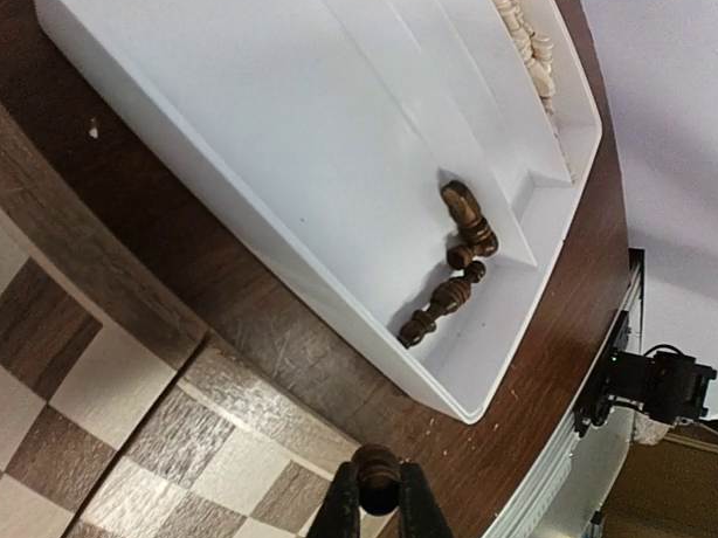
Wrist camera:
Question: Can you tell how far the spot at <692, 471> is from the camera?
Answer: Around 1.720m.

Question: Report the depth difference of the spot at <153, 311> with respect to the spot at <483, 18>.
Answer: Around -0.085m.

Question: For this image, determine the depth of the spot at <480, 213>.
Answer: Around 0.210m.

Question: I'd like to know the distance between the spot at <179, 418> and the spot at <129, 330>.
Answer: Around 0.034m.

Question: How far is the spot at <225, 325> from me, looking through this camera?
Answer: Around 0.148m.

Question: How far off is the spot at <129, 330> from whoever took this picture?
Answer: Around 0.103m.

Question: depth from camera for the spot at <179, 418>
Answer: Around 0.114m.

